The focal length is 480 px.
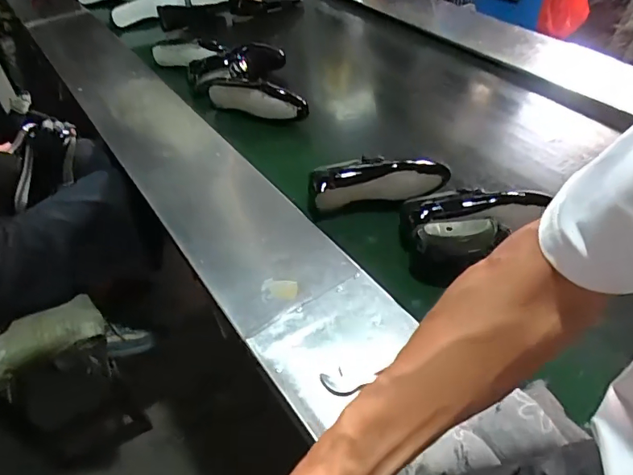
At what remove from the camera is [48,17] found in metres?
1.866

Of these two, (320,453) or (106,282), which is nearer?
(320,453)

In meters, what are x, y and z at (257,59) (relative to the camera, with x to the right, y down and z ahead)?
(-0.157, -0.475, 1.275)

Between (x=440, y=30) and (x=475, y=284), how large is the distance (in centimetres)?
176.7

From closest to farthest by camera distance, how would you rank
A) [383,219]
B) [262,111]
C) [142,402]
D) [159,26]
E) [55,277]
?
1. [383,219]
2. [55,277]
3. [262,111]
4. [142,402]
5. [159,26]

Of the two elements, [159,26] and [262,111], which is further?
[159,26]

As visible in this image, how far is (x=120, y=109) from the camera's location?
4.374 ft

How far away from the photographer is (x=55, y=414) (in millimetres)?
1186

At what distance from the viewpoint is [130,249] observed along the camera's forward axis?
3.753ft

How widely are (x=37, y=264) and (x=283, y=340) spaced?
2.062 ft

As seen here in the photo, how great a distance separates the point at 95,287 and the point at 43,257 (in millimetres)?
149

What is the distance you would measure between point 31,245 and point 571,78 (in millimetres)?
1433

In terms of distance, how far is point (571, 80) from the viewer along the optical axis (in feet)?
4.446

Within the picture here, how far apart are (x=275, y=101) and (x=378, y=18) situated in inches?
25.10

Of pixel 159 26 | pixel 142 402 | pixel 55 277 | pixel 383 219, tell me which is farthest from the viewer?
pixel 159 26

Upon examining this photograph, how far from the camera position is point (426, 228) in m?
0.778

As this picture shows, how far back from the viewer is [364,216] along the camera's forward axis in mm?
929

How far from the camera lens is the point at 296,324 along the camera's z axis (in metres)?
0.730

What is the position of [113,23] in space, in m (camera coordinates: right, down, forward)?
(-0.744, -0.785, 1.759)

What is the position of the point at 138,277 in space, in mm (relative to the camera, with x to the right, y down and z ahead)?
(-455, 102, 1223)

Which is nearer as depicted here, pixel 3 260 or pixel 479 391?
pixel 479 391

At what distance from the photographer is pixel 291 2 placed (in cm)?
158.1

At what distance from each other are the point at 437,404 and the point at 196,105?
1118 millimetres
